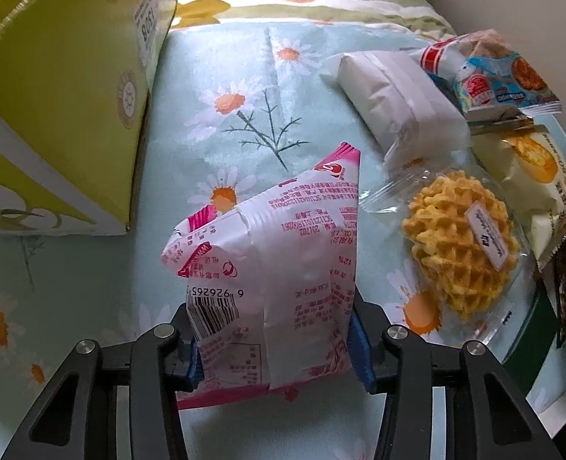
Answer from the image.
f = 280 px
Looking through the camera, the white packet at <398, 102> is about 14.9 centimeters away.
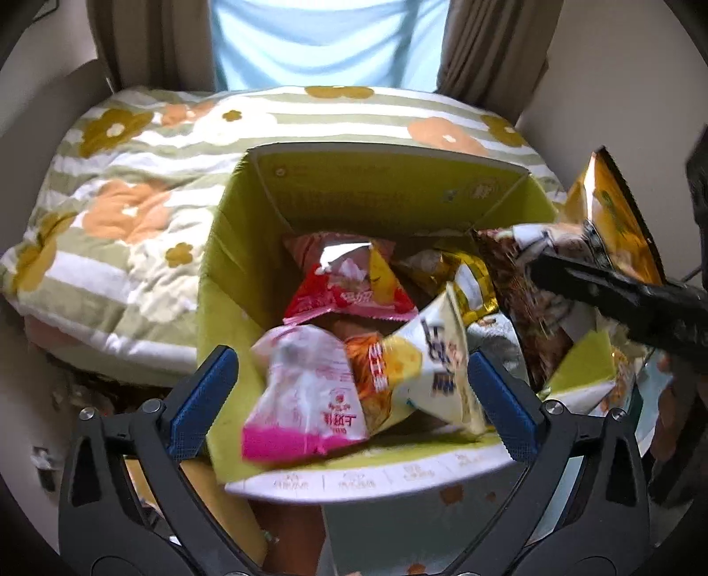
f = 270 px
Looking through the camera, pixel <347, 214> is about 29.0 centimeters away.
